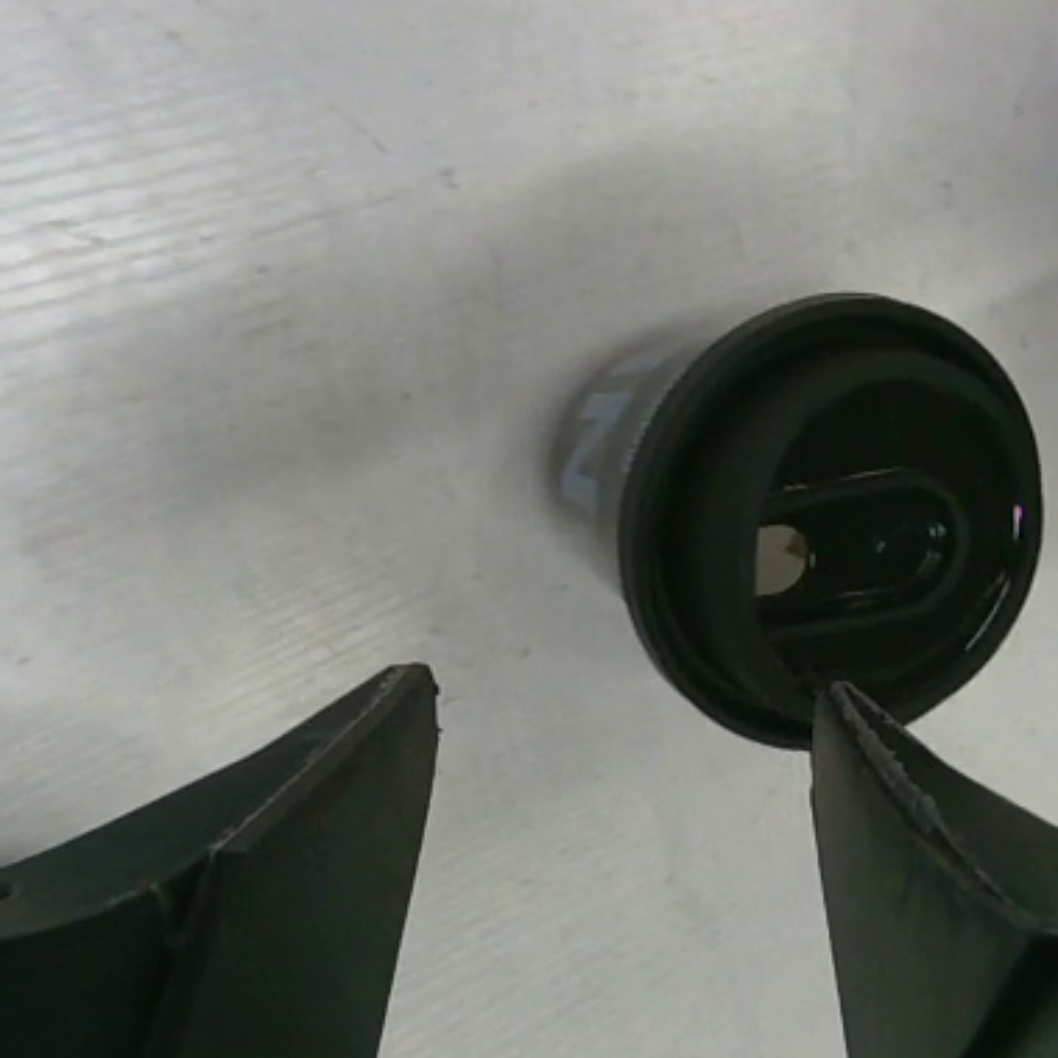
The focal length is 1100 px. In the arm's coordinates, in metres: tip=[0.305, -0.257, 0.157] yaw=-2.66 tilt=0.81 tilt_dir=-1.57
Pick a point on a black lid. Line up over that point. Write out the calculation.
Black lid: pixel (844, 442)
Where the gripper would land: (394, 546)
Offset right in the image ≈ 0.057 m
Offset up in the image ≈ 0.031 m
Image right, in the arm's axes = (cos(yaw), sin(yaw)) = (cos(-2.66), sin(-2.66)) = (-0.886, -0.463)
Image up, in the arm's axes = (-sin(yaw), cos(yaw)) = (0.463, -0.886)
Move = offset right · image right + offset up · image up = 0.057 · (-0.886, -0.463) + 0.031 · (0.463, -0.886) = (-0.036, -0.054) m
Goal = tip + move = (0.305, -0.257) + (-0.036, -0.054) = (0.269, -0.311) m
Length of the move = √((-0.036)² + (-0.054)²) = 0.065 m
Lined up before moving (within 0.02 m)? 0.065 ≥ 0.02, so no
